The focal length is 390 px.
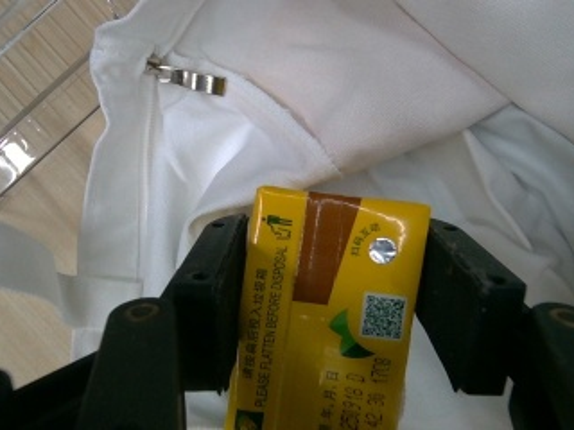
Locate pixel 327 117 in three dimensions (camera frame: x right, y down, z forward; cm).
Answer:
(1.6, -3.8, 15.3)

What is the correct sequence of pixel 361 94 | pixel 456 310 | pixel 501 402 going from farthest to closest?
pixel 501 402
pixel 361 94
pixel 456 310

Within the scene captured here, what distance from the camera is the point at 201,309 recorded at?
0.235 feet

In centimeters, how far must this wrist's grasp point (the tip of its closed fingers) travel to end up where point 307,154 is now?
4.6

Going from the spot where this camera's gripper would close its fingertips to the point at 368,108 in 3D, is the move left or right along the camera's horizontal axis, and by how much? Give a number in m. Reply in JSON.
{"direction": "right", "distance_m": 0.022}

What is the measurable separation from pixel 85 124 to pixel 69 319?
3.75 inches

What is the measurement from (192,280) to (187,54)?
0.14m

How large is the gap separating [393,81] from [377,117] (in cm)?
1.7

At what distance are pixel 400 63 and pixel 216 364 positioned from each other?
0.438 feet

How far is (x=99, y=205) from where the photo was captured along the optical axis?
6.76 inches

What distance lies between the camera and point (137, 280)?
0.613 feet

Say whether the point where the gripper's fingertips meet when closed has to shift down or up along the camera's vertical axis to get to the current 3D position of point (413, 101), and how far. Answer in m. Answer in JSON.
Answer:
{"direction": "up", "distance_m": 0.051}

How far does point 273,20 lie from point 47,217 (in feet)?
0.48

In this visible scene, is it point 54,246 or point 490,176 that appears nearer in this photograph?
point 490,176

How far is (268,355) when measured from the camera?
0.09m

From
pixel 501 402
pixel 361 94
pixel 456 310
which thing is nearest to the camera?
pixel 456 310

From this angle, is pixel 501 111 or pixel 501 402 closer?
pixel 501 111

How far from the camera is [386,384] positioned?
8.7 centimetres

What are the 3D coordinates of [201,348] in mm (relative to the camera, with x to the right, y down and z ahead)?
(-16, 25, 74)

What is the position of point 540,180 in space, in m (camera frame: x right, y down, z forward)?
(0.116, -0.016, 0.177)

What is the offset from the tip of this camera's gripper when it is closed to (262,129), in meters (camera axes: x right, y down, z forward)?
(-0.020, -0.043, 0.055)

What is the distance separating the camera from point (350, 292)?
0.282 ft

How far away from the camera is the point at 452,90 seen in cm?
15.4

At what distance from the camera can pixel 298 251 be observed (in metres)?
0.09

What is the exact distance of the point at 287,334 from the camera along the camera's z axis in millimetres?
87

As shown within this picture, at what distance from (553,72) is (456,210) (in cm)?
7.1

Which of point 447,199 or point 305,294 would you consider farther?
point 447,199
